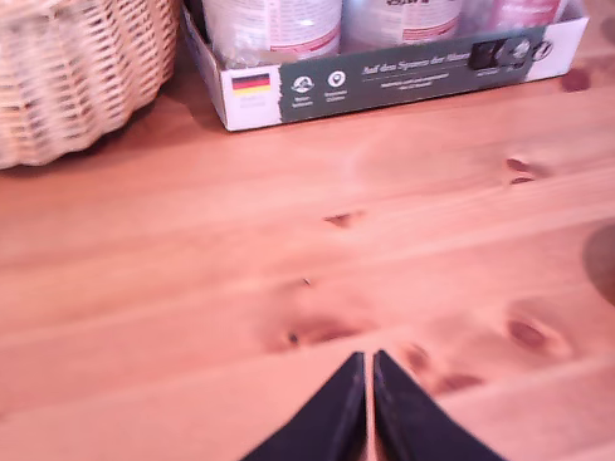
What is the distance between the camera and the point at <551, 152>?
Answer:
43.0 cm.
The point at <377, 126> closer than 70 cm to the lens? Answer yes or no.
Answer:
Yes.
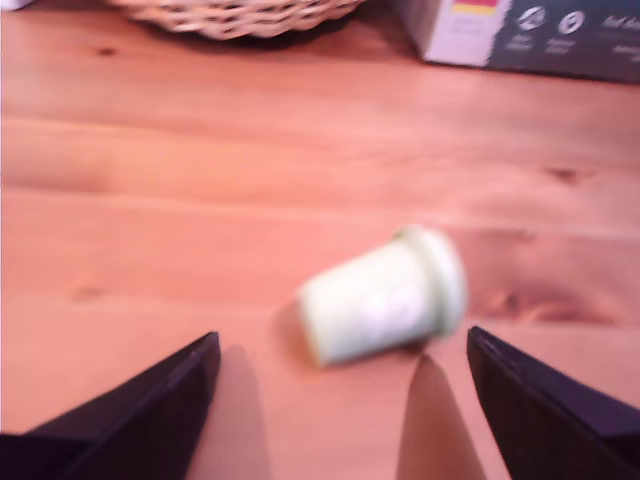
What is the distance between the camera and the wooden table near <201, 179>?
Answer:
19.4 cm.
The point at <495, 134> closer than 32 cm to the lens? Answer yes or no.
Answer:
Yes.
